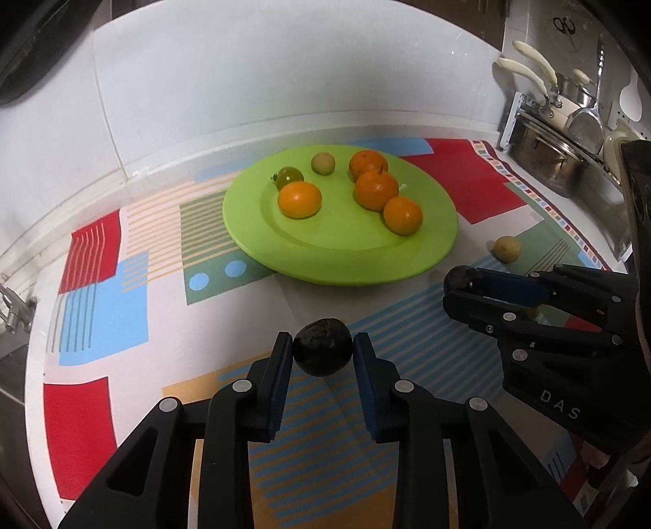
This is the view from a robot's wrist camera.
If the image is given a quarter turn counterclockwise, would the small yellow fruit @ (507,248) end up above or below the orange @ (299,199)? Answer in JSON. -> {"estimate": "above"}
In the picture, if the small yellow fruit @ (507,248) slid a little to the left, would the sideways gap between the small yellow fruit @ (507,248) and the orange @ (299,199) widen? Answer in JSON. -> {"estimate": "no"}
